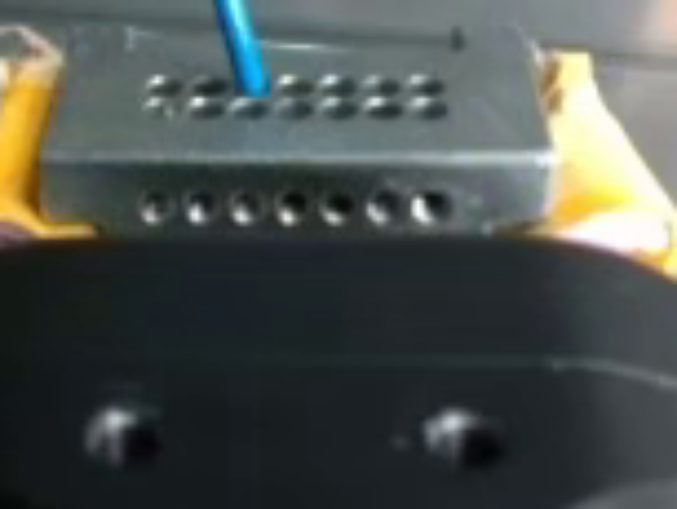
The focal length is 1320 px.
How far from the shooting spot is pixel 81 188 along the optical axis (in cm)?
12.1

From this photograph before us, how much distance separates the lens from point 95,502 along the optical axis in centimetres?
7.2

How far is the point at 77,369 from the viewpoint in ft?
0.267

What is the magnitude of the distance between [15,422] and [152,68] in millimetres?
62

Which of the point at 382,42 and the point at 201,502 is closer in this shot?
the point at 201,502

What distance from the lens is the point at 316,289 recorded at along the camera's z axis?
0.089 m

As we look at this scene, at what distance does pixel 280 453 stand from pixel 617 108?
14.1cm

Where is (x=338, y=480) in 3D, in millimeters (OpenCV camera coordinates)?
(0, 13, 74)

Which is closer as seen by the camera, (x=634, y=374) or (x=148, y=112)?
(x=634, y=374)

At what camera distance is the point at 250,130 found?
12.4 centimetres

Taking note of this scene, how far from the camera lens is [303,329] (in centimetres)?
8.5

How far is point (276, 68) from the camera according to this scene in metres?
0.132

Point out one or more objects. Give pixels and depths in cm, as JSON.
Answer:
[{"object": "connector", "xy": [289, 130], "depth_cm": 12.4}]

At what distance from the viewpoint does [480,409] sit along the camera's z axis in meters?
0.079

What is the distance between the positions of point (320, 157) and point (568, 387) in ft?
0.150

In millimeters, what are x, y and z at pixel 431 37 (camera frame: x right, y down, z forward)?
(15, -34, 210)

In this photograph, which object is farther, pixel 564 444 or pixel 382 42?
pixel 382 42
